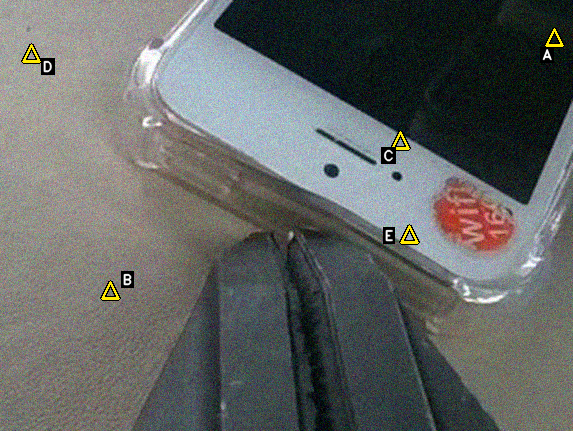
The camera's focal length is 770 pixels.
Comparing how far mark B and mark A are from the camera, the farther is mark A.
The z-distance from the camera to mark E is 10.4 centimetres.
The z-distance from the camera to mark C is 11.0 centimetres.
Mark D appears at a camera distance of 11.1 centimetres.
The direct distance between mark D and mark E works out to 6.1 centimetres.
